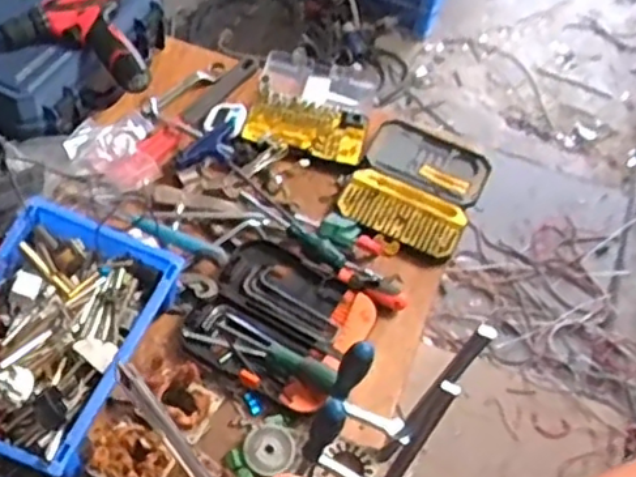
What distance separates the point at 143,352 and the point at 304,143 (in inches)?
17.62

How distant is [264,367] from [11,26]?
0.636 m

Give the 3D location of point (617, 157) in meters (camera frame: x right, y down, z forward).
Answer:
(1.041, -0.276, 2.785)

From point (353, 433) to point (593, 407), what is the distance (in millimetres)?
1191

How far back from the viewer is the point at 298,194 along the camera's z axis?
1.189 meters

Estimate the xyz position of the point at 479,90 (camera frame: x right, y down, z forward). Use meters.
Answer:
(0.576, -0.523, 2.845)

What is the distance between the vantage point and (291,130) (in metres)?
1.246

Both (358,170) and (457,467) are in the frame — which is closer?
(358,170)

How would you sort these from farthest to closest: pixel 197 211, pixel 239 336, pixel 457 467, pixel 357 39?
pixel 357 39 > pixel 457 467 > pixel 197 211 > pixel 239 336

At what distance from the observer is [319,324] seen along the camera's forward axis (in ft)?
3.340

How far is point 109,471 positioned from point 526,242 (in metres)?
1.714

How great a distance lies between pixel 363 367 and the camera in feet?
2.667

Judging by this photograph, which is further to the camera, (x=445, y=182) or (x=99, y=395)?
(x=445, y=182)

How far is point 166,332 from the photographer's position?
99.1cm

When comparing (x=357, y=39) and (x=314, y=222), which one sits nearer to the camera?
(x=314, y=222)

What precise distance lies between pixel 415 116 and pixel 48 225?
1868 millimetres

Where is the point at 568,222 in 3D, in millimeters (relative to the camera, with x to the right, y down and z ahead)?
(759, -43, 2390)

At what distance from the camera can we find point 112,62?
1127 mm

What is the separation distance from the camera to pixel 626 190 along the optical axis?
2672 millimetres

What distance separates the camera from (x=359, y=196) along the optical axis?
1.194m

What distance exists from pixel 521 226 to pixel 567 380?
51.5 centimetres

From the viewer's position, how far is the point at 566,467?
1.804m

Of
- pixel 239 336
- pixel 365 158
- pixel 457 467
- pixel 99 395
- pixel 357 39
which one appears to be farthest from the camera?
pixel 357 39
